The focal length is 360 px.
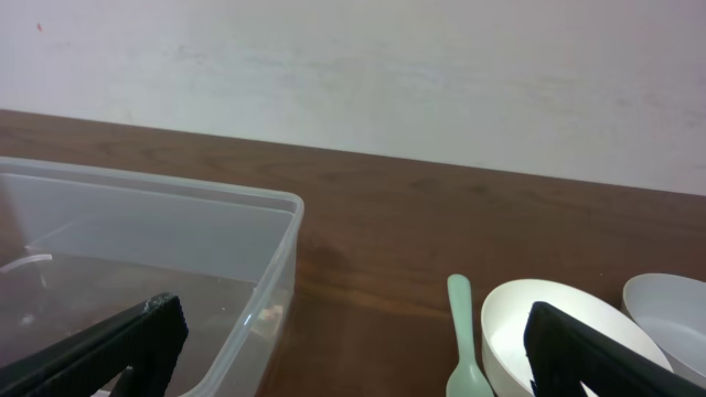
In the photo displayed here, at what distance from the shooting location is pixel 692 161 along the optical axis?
1.725 ft

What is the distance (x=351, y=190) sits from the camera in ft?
1.68

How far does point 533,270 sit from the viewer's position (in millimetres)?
382

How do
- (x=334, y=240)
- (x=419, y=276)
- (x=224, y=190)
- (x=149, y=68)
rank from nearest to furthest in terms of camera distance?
(x=224, y=190) → (x=419, y=276) → (x=334, y=240) → (x=149, y=68)

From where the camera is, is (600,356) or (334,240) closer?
(600,356)

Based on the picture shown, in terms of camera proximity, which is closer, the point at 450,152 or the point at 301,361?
the point at 301,361

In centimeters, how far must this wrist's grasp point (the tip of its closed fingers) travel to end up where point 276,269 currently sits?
14.1

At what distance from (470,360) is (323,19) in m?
0.48

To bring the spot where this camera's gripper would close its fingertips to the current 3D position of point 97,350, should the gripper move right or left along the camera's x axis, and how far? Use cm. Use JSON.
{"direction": "left", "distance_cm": 4.8}

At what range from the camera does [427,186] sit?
0.53m

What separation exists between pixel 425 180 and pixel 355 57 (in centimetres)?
21.3

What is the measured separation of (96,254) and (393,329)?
0.978ft

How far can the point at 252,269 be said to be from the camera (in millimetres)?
336

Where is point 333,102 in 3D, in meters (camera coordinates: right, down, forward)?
(-0.026, -0.153, 0.577)

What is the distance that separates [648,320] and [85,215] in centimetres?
52.9

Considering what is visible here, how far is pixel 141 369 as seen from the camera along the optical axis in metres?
0.08

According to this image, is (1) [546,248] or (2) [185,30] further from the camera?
(2) [185,30]

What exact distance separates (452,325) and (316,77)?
0.42 metres

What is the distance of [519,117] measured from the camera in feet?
1.76

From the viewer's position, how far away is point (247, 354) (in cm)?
22.9

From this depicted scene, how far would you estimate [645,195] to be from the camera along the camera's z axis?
0.55 meters

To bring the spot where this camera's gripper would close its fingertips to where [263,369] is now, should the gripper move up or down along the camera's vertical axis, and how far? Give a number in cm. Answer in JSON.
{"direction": "down", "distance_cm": 9.5}

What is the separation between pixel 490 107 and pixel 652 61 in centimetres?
20.8

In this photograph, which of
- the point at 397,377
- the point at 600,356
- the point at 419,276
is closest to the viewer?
the point at 600,356

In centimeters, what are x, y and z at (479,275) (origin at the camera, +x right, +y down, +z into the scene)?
(13.4, 8.1, 37.0)

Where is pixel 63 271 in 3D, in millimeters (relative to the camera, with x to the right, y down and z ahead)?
(-275, 72, 340)

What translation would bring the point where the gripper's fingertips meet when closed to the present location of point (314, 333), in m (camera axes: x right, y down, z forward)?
(-0.029, 0.079, 0.204)
